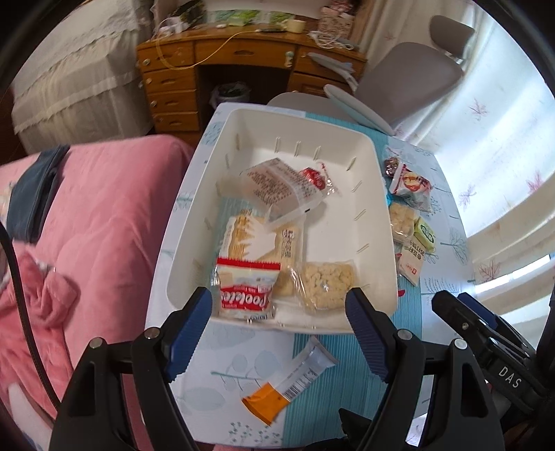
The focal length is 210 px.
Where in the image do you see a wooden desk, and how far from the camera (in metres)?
(225,59), 0.742 metres

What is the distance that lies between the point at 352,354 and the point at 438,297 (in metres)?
0.18

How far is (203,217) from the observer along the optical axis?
10.28 inches

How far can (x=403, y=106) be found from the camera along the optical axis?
1.616ft

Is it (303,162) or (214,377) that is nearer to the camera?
(214,377)

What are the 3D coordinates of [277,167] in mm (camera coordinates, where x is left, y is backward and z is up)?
(-2, -305, 100)

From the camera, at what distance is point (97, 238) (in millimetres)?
384

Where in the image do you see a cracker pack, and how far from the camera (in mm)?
[257,239], 271 mm

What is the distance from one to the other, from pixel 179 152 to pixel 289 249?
0.50 m

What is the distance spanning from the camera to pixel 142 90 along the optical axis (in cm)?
87.4

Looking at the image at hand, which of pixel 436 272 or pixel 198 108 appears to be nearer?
pixel 436 272

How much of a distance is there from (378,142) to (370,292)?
394 mm

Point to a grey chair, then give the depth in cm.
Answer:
(409, 76), 46.6 cm

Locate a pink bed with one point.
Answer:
(90, 225)

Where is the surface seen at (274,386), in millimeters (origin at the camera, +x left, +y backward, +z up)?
(2, -212, -182)

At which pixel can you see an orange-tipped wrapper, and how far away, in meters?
(291, 382), 0.213 meters

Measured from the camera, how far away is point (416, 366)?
51 mm

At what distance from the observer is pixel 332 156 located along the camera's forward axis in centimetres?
37.4

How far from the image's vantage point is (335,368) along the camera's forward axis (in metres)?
0.24

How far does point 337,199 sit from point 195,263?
25.2 centimetres

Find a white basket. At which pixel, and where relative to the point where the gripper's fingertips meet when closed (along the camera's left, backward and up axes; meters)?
(380, 194), offset (-0.148, -0.145, 0.092)

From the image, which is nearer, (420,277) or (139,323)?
(420,277)

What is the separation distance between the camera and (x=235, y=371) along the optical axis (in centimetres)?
22.7
